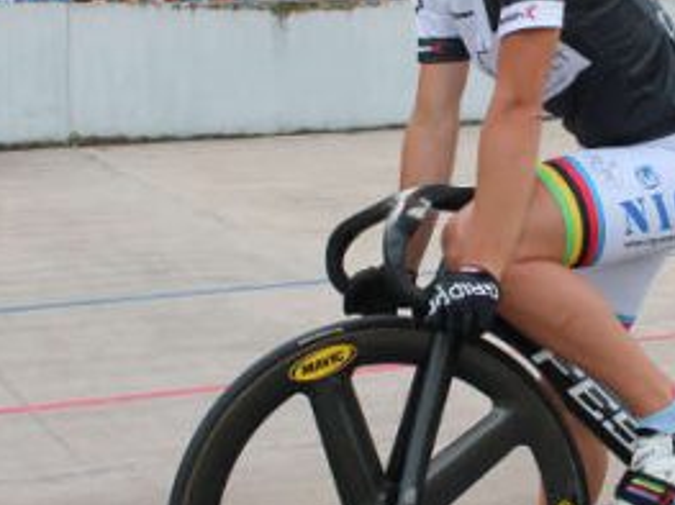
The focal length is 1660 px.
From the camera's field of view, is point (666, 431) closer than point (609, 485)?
Yes

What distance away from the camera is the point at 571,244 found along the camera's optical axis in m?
2.96

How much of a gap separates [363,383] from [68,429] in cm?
294

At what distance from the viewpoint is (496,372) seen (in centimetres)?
296

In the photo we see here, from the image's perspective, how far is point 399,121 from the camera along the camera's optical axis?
13722mm

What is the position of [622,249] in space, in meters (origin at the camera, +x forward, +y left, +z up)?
(3.02, -0.52, 0.00)

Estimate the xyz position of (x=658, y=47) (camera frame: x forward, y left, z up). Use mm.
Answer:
(3096, -605, 389)

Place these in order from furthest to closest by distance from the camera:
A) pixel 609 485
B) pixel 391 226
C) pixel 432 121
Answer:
pixel 609 485 → pixel 432 121 → pixel 391 226

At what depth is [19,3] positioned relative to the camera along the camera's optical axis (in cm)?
1250

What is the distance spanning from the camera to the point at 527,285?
2915mm

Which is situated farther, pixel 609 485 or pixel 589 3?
pixel 609 485

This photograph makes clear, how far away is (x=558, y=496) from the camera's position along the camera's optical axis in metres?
3.02

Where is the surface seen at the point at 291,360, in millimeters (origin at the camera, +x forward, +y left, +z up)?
(2821, 75, -180)

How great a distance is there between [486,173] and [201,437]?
2.13 ft

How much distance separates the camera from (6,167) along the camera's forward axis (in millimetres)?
11523

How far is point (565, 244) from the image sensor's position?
2.95 meters

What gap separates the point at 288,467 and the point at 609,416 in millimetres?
1606

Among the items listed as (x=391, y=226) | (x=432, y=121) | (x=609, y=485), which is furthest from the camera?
(x=609, y=485)

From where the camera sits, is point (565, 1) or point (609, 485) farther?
point (609, 485)

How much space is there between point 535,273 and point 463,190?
0.72 ft

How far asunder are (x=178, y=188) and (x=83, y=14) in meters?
2.53

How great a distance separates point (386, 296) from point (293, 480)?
189cm

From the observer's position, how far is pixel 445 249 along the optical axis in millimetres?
3006
